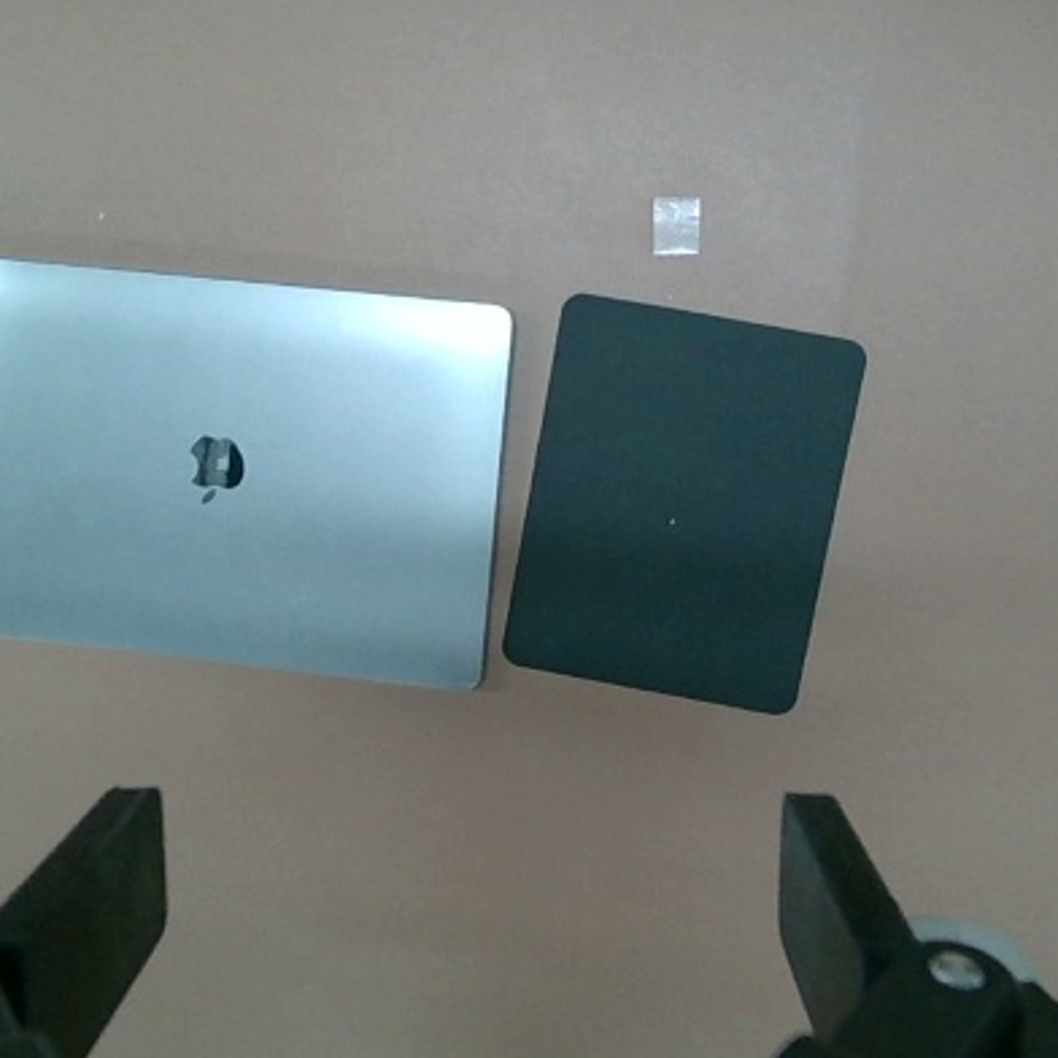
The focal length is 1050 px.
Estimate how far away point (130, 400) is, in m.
0.567
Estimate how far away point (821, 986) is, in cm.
12.7
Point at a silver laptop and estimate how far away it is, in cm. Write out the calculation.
Pixel: (236, 470)
Opposite edges: (208, 657), (242, 283)
Apparent size = √((242 − 208)² + (657 − 283)²) = 376 px
Physical size ≈ 20.7 cm
Distance = focal length × physical size ÷ apparent size = 1050 × 20.7 ÷ 376 = 57.8 cm
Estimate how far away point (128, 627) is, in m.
0.581
